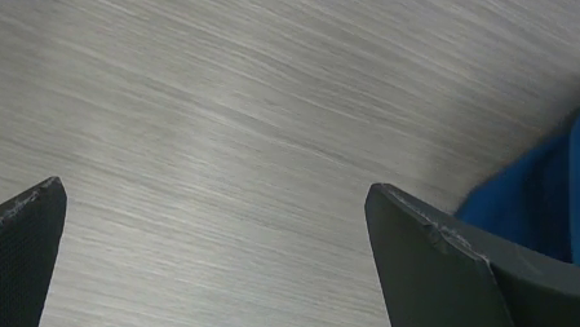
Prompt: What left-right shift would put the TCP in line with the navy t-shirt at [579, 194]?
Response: Just about 295mm to the right.

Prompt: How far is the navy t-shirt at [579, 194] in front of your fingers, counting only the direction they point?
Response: It's 144mm.

